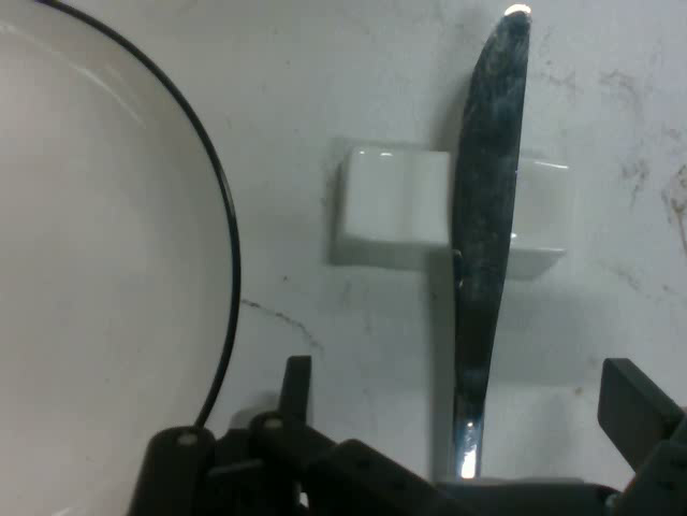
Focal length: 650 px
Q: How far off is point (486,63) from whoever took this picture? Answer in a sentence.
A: It's 19.4 cm away.
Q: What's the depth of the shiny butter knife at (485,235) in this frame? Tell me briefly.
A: Estimated at 19.4 cm.
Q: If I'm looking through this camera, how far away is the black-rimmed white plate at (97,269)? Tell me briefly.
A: Maybe 20.7 cm.
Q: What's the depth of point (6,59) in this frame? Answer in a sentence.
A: It's roughly 20.9 cm from the lens.
